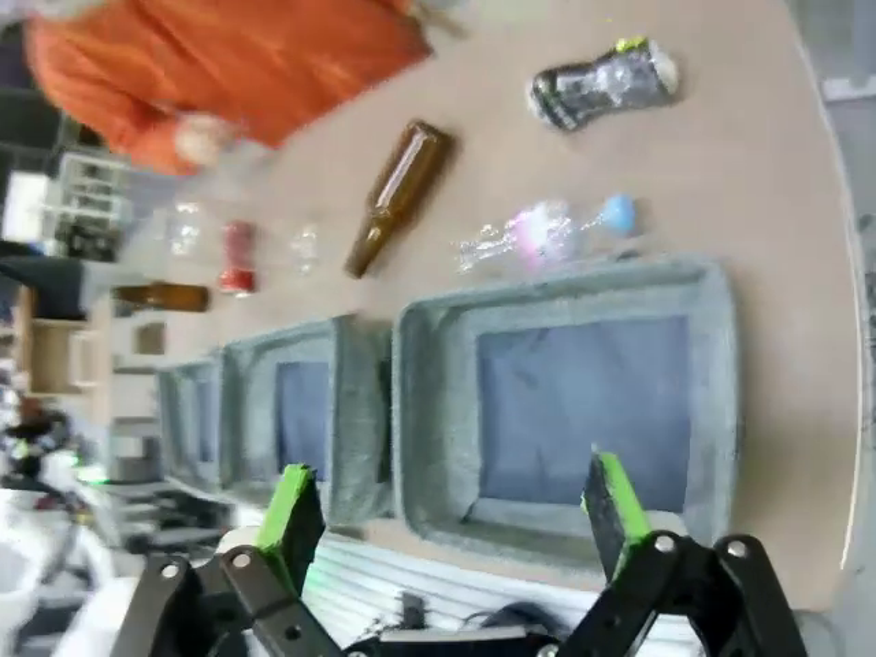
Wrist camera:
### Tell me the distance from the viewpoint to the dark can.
around 0.372 meters

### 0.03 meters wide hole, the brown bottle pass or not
no

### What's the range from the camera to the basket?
around 0.474 meters

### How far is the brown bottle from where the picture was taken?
around 0.525 meters

